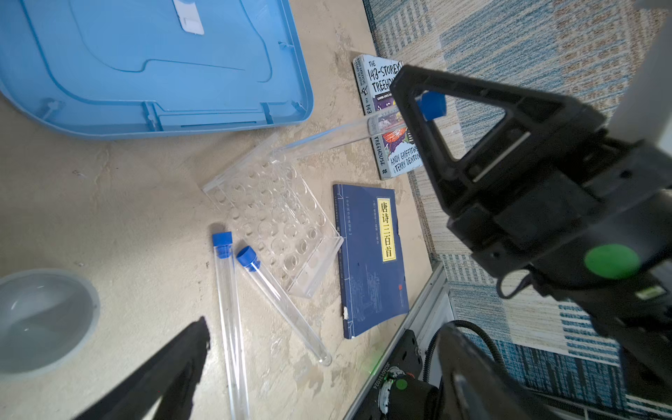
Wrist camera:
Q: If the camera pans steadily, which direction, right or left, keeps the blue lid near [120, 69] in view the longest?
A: left
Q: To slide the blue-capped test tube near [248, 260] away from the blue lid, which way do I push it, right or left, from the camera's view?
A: right
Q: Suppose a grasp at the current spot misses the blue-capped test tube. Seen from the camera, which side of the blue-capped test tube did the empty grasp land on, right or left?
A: right
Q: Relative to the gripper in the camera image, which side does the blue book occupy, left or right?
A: right
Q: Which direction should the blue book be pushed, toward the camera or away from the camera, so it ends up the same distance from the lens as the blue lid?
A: toward the camera
